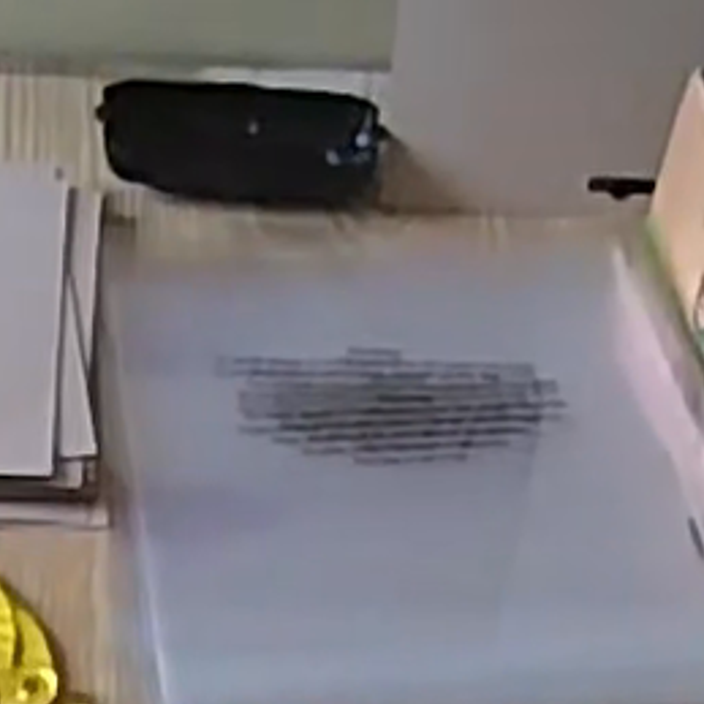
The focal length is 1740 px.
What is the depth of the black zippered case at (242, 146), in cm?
70.1
